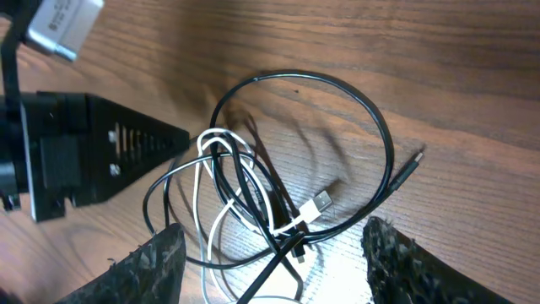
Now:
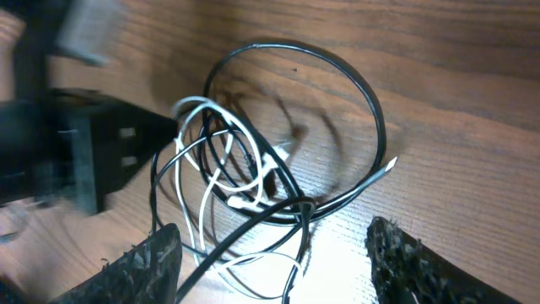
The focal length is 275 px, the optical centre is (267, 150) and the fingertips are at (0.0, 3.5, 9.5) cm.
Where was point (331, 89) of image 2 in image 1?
[331, 109]
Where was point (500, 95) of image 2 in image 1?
[495, 114]
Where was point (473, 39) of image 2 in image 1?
[466, 61]
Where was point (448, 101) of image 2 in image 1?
[445, 120]
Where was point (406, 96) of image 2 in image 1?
[404, 116]
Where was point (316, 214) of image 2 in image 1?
[324, 233]
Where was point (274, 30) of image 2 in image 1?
[276, 54]
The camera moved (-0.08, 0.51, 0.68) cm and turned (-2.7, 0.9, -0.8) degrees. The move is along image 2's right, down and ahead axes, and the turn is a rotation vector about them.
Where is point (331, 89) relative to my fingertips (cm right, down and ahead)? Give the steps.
In image 1: (331, 109)
Lens distortion: small
Corrected for the turn = (331, 109) rotated by (2.7, -0.9, 0.8) degrees = (328, 97)
Disparity in y = 97 - 89 = 8 px, too small to triangulate
Depth ≈ 21.1 cm
Right of the camera = (x - centre x) · depth / focal length = (331 - 267) · 21.1 / 275 = 4.9 cm
Down from the camera = (y - centre y) · depth / focal length = (89 - 150) · 21.1 / 275 = -4.7 cm
Offset = (right, down, depth) - fingertips = (4.9, -4.7, 21.1) - (0.0, 3.5, 9.5) = (4.9, -8.2, 11.6) cm
If I closed now, would that point be between the fingertips? no
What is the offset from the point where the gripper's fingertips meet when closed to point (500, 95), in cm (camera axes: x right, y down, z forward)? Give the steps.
In image 1: (495, 114)
Lens distortion: small
Corrected for the turn = (495, 114) rotated by (2.7, -0.9, 0.8) degrees = (490, 104)
Disparity in x = 490 - 500 = -10 px
Pixels from centre = 490 - 267 = 223 px
Depth = (focal length · move right - pixels from centre · move ahead) / disparity = (275 · (-0.08) - 223 · 0.68) / (-10) = (-22 - 151.64) / (-10) = -173.64 / (-10) = 17.4 cm
Right of the camera ≈ 15.0 cm
Down from the camera ≈ -3.5 cm
Offset = (right, down, depth) - fingertips = (15.0, -3.5, 17.4) - (0.0, 3.5, 9.5) = (15.0, -7.0, 7.9) cm
If I closed now, would that point be between the fingertips? no
